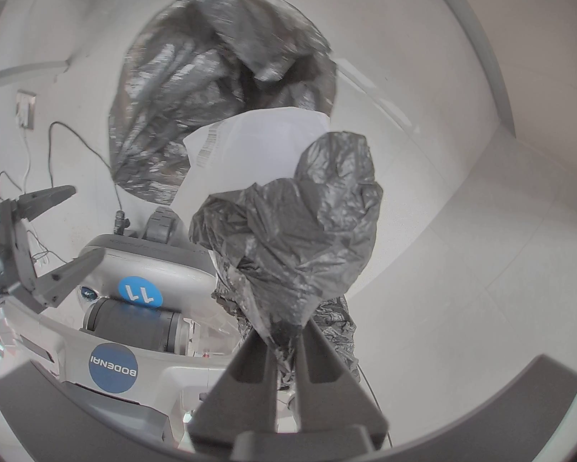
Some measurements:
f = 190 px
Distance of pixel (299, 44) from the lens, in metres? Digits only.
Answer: 0.131
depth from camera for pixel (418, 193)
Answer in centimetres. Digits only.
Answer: 61.4
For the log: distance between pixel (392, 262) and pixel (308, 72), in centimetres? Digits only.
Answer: 92.7
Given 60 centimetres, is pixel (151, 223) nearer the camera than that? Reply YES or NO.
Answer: YES.
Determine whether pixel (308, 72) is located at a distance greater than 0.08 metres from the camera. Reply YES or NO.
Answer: YES.
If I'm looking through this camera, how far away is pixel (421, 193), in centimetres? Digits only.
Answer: 61.8
